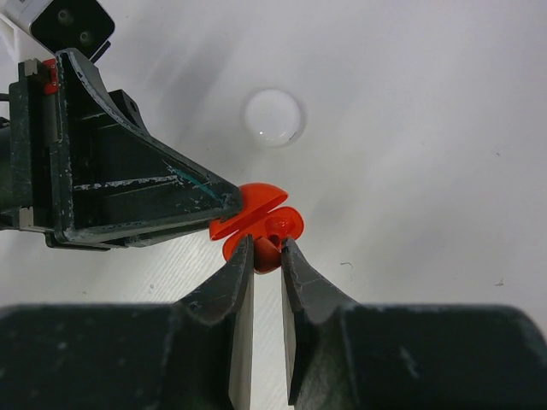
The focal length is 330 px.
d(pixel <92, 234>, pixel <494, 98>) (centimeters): 31.8
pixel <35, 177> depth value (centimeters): 15.4
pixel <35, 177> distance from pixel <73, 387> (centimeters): 15.8
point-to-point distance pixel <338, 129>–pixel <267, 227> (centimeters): 15.8
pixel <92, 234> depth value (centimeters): 15.2
